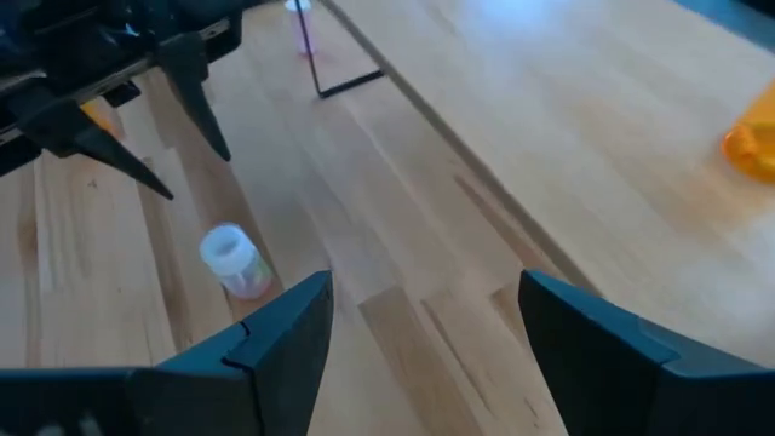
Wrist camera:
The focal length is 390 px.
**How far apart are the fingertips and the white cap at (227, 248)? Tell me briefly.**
0.200 metres in a straight line.

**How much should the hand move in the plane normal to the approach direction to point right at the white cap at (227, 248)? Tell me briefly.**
You'd move 0.126 metres to the left and 0.056 metres down.

